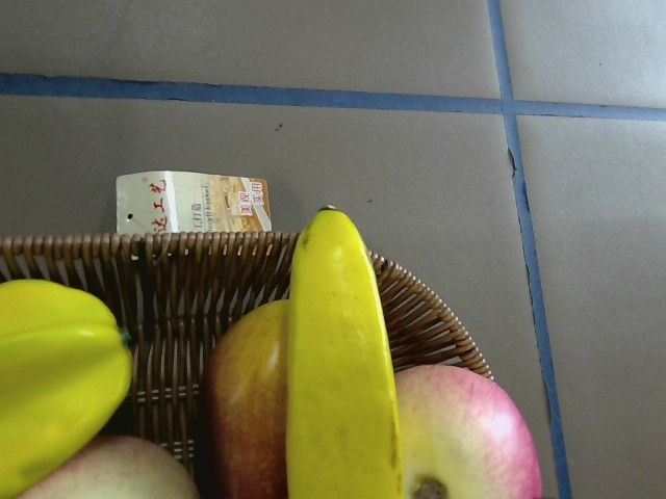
Q1. Depth of the paper tag @ (191, 203) from the viewer? Roughly is fine. Tell me briefly.
A1. 9 inches.

Q2. Please estimate how far the surface at (411, 69) lies from the paper tag @ (191, 203). Roughly is fine. Tell me briefly.
A2. Estimated: 6 inches.

Q3. If I'm looking through this camera, how far away is the surface at (461, 251)? Roughly is fine. Tell me briefly.
A3. 12 inches, roughly.

